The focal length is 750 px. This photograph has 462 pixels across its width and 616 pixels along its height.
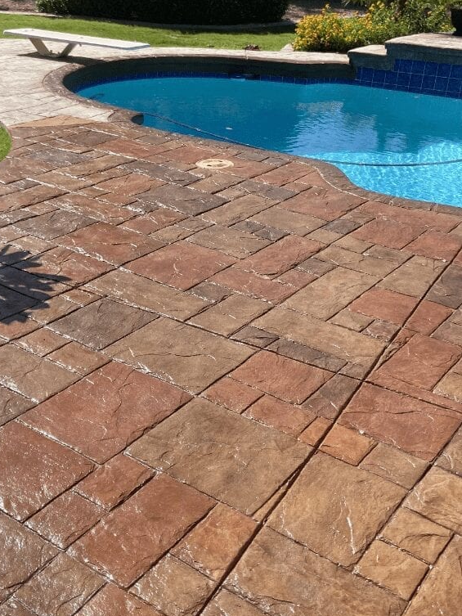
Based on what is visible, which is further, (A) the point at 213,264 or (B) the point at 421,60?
(B) the point at 421,60

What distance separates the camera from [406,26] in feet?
41.9

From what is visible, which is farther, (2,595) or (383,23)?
(383,23)

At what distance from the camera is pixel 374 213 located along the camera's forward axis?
5.66 m

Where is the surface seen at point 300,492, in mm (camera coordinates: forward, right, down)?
(2862, 263, 700)

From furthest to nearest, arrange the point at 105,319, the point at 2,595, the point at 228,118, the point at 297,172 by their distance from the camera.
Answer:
the point at 228,118
the point at 297,172
the point at 105,319
the point at 2,595

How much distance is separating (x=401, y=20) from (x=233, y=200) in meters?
8.92

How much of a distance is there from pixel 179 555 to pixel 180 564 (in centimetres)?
4

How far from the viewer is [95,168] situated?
617 cm

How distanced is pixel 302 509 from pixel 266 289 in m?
1.80

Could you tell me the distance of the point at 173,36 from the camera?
13326mm

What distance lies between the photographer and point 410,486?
2.94 m

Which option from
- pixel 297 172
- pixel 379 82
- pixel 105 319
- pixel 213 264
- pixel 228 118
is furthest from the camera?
pixel 379 82

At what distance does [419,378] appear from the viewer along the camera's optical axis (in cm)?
362

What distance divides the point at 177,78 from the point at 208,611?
9892 millimetres

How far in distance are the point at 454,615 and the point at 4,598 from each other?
142 centimetres

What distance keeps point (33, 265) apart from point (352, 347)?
77.0 inches

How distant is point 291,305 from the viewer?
4189 millimetres

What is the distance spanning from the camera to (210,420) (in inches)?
126

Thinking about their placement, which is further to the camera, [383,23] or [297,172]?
[383,23]

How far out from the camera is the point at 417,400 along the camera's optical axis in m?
3.46

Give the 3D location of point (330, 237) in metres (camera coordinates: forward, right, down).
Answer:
(5.16, 0.68, -0.48)

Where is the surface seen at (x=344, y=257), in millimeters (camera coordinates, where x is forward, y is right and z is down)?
(4851, 728, -326)
